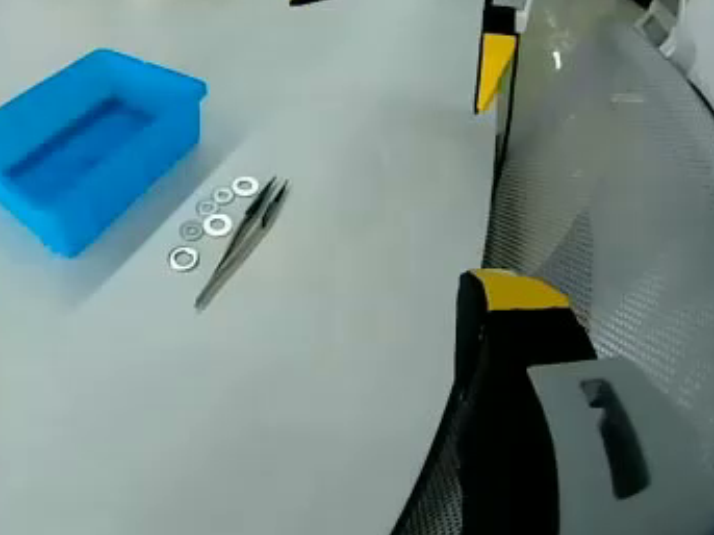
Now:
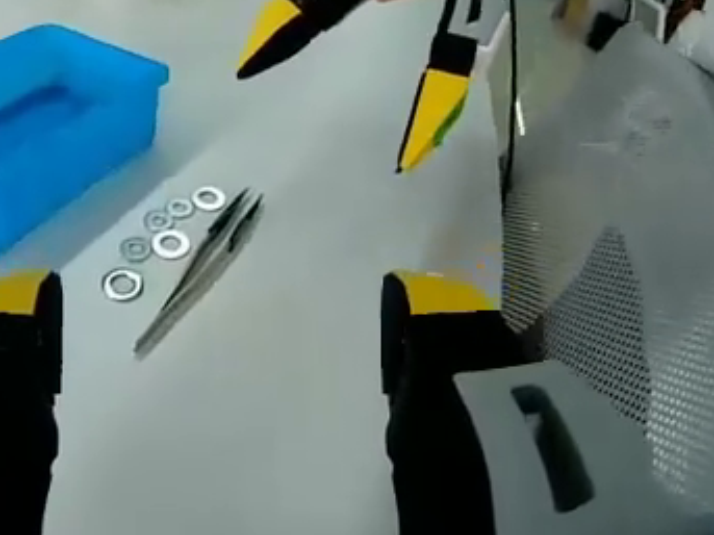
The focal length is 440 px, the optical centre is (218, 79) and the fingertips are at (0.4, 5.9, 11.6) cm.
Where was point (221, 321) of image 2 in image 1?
[257, 281]
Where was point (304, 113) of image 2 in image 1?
[326, 101]
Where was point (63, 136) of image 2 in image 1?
[130, 148]
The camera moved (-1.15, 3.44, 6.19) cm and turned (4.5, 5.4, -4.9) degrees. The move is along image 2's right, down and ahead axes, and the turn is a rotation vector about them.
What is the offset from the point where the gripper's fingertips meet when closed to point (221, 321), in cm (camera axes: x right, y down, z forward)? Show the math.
Match in image 1: (257, 281)
Lens distortion: too large to triangulate
Depth by eye ≈ 17.5 cm
Right of the camera ≈ 0.1 cm
Down from the camera ≈ 10.8 cm
From the fingertips = (right, down, depth) - fingertips = (0.1, 10.8, 17.5) - (0.4, 5.9, 11.6) = (-0.3, 4.9, 5.9) cm
Between the fingers? no
